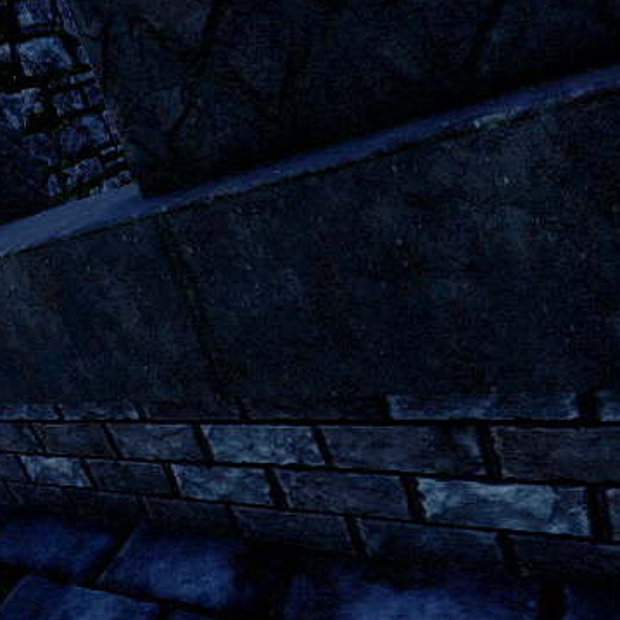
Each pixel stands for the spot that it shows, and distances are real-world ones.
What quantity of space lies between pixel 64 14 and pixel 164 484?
20.8ft

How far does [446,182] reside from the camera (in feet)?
3.38

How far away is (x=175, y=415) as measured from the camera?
156 cm

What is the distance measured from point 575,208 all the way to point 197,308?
31.7 inches

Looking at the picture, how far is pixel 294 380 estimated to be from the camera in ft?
4.43

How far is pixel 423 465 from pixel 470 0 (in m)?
0.98

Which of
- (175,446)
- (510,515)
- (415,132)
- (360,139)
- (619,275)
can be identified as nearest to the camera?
(619,275)

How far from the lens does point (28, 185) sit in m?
3.10

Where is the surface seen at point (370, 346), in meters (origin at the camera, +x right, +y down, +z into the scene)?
(0.12, 0.08, 1.24)

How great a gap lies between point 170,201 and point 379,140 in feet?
1.72

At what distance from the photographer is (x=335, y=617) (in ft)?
4.62

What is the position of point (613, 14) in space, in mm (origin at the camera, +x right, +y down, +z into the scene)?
(524, -524, 1093)

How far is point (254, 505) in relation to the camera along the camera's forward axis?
1623 mm

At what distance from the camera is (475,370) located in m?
1.18

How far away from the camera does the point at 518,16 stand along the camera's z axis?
1131 millimetres

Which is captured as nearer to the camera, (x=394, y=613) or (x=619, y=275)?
(x=619, y=275)

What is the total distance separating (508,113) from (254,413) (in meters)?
0.90

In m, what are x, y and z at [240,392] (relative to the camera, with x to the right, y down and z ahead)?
(-0.19, 0.22, 1.43)

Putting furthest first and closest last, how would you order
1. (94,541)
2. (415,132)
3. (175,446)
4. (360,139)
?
(94,541), (175,446), (360,139), (415,132)

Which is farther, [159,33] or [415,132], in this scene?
[159,33]

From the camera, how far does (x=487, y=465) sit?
4.23 feet

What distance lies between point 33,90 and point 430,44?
5661 millimetres
